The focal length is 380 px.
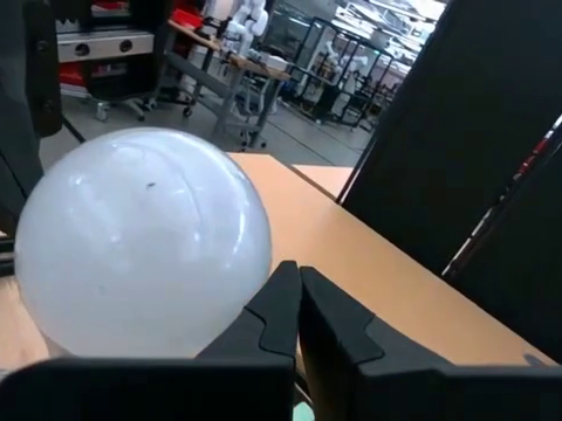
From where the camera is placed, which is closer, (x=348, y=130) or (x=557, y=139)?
(x=557, y=139)

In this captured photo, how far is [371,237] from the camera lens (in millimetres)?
1261

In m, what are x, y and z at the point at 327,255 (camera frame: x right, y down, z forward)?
(0.121, 0.120, 1.018)

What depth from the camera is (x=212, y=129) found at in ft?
12.386

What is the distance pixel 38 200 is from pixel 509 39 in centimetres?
135.3

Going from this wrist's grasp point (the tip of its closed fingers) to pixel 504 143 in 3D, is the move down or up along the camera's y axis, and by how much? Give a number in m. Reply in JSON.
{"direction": "up", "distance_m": 0.216}

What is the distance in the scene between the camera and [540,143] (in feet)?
3.558

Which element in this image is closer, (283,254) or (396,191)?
(283,254)

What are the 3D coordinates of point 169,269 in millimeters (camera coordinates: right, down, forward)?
(-24, 13, 79)

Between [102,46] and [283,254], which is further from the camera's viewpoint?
[283,254]

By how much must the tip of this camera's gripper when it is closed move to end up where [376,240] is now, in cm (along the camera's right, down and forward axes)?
(30.7, 8.0, 115.6)

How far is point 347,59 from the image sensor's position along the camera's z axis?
6083 mm

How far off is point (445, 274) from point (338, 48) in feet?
18.400

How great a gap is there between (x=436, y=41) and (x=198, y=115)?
10.538 feet

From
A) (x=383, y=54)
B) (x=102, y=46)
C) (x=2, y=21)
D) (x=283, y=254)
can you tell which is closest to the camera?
(x=2, y=21)

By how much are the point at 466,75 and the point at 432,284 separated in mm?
650

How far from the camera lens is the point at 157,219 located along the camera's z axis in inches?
3.19

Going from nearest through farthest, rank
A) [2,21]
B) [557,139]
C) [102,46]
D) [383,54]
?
[2,21], [102,46], [557,139], [383,54]

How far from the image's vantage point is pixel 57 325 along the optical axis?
0.248 ft

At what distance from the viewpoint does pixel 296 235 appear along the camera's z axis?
103.7 cm

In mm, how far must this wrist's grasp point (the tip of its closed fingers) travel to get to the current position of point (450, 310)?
1091

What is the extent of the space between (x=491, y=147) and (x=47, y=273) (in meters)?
1.289

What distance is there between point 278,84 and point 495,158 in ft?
9.508

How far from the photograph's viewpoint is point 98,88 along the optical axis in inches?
7.19

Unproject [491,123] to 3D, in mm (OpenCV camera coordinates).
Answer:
(623, -259, 1155)

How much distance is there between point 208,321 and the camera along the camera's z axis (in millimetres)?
82

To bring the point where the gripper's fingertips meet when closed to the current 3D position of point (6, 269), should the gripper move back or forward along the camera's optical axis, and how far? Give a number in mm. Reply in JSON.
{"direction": "forward", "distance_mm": 423}
